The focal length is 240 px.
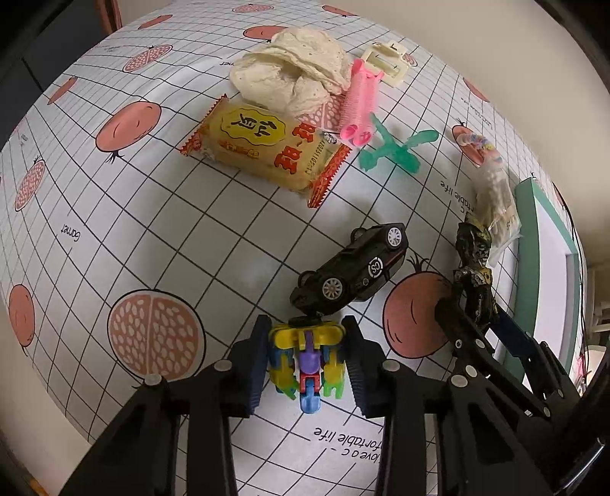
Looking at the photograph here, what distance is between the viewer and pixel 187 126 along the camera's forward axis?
0.14m

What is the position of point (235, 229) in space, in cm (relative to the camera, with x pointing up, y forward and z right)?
(2.0, 13.7, -4.1)

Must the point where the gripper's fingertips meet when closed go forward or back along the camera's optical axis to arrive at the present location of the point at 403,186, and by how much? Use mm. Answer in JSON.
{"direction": "forward", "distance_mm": 33}

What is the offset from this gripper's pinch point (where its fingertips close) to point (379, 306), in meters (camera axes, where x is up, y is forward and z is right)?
(0.007, 0.012, 0.049)

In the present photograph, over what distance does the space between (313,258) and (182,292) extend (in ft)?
0.27

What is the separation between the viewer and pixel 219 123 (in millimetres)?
121

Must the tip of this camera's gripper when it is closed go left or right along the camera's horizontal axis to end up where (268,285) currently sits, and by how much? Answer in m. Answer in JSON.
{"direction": "left", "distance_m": 0.020}

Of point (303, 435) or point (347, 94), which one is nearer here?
point (303, 435)

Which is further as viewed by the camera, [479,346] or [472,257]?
[472,257]

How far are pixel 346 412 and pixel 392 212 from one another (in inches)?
5.49

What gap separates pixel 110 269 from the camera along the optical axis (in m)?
0.12

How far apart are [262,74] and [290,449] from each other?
0.27 metres

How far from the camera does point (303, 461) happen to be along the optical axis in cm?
11.4

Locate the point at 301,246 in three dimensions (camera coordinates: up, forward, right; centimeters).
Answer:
(1.0, 14.1, -0.1)

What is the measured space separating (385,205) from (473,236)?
0.227 feet

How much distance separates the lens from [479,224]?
5.20 inches

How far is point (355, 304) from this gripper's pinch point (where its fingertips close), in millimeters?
35

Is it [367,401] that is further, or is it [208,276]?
[208,276]

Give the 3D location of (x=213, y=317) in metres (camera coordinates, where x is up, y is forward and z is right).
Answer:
(-0.031, 0.125, -0.052)

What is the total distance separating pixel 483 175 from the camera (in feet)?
0.49

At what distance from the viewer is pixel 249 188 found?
0.14 metres

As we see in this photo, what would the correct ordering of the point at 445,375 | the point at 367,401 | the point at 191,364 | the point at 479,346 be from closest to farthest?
the point at 367,401 → the point at 479,346 → the point at 191,364 → the point at 445,375

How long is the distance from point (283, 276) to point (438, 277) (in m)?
0.11

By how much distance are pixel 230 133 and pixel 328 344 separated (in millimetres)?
128

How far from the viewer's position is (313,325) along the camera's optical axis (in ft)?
0.34

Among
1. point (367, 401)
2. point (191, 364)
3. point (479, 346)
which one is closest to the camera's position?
point (367, 401)

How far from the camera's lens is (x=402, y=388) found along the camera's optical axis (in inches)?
2.41
